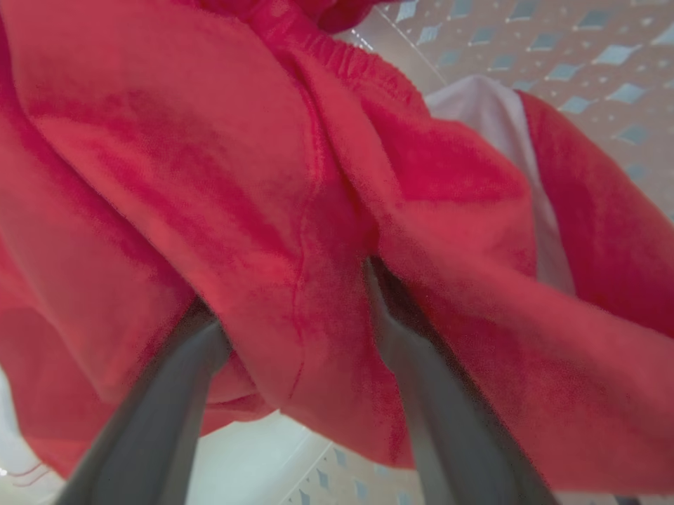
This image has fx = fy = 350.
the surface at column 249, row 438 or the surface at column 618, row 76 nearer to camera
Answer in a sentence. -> The surface at column 618, row 76 is in front.
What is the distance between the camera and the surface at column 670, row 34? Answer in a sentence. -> It's roughly 8.0 cm from the lens.
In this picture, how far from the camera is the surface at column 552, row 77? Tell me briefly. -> 11.0 cm or so.
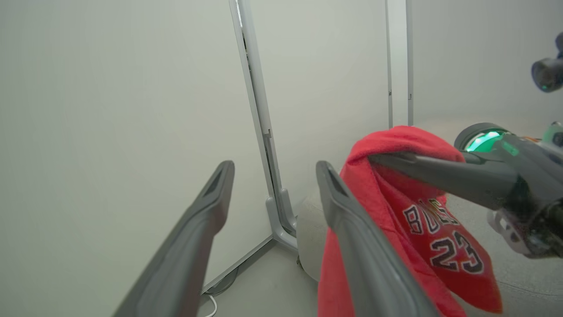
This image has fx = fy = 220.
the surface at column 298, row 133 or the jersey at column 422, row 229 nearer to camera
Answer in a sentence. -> The jersey at column 422, row 229 is in front.
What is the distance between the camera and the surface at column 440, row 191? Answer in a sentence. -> It's roughly 13.0 cm from the lens.
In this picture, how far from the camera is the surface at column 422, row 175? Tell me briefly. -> 12.7 cm or so.
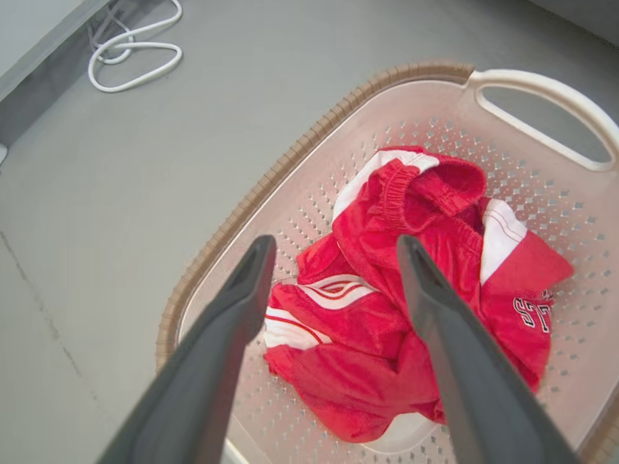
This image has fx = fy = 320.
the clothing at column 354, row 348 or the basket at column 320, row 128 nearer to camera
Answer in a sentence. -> The basket is in front.
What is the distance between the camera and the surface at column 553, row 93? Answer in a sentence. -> It's roughly 16.1 cm from the lens.
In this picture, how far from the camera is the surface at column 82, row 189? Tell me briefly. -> 45.0 cm or so.
